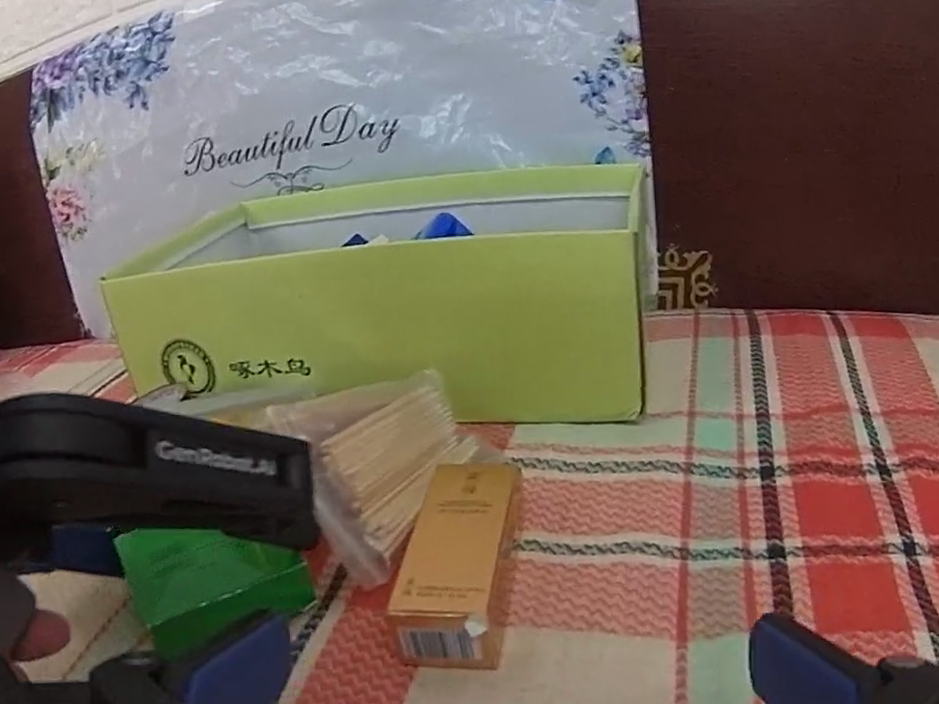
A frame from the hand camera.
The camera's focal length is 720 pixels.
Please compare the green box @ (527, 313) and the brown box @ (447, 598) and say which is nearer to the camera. the brown box
